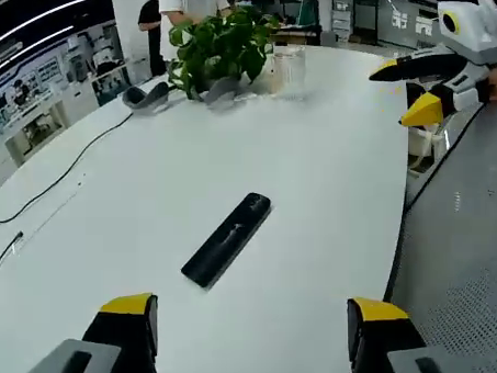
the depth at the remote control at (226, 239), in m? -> approx. 0.278 metres
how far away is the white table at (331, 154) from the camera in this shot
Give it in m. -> approx. 0.407 metres
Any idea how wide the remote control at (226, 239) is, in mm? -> approx. 43 millimetres
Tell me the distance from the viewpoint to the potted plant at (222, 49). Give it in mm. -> approx. 569 millimetres
